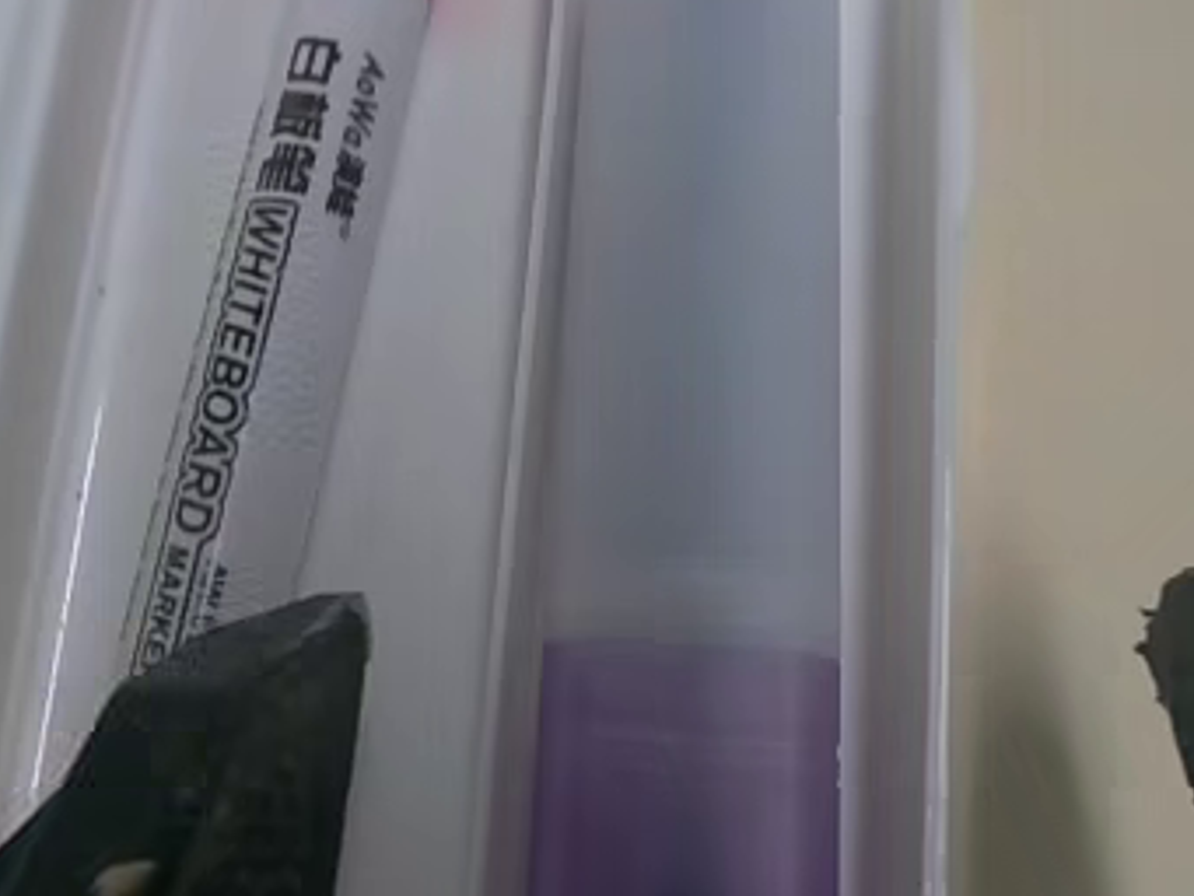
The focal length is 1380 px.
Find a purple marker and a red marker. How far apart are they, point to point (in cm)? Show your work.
Purple marker: pixel (684, 470), depth ≈ 12.2 cm
Red marker: pixel (281, 243), depth ≈ 13.0 cm
Offset across the image ≈ 4.4 cm
Depth offset = 13.0 − 12.2 = 0.8 cm
Straight-line distance = √(offset across the image² + depth offset²) = √(4.4² + 0.8²) = 4.5 cm
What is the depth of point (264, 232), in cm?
13.0
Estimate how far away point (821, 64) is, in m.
0.14
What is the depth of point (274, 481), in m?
0.13
